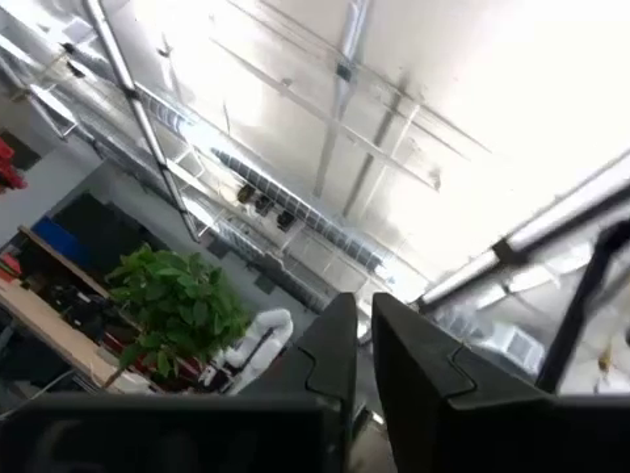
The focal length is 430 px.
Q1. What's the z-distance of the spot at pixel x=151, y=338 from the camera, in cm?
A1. 62.4cm.

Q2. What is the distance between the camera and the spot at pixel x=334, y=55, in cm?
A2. 232.3cm.

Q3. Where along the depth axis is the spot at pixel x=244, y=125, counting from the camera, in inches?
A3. 131.3in.

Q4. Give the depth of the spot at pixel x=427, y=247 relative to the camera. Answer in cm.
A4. 305.2cm.

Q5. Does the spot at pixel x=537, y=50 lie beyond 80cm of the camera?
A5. Yes.

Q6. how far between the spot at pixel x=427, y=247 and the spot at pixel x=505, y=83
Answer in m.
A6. 1.436m.

